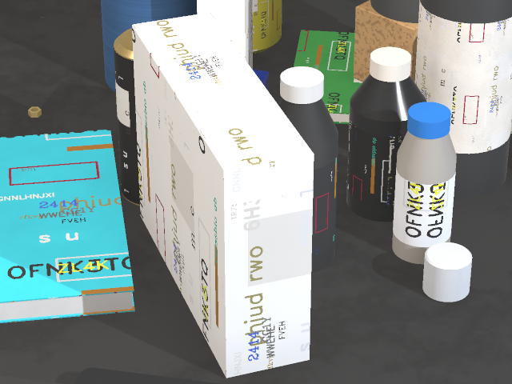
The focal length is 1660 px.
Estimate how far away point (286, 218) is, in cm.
104.5
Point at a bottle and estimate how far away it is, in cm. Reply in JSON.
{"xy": [378, 133], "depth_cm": 121.5}
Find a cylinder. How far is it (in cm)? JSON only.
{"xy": [447, 272], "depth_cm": 115.4}
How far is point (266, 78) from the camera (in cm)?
129.9
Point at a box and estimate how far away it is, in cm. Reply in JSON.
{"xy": [224, 193], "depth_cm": 101.9}
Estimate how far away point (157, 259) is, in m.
1.214
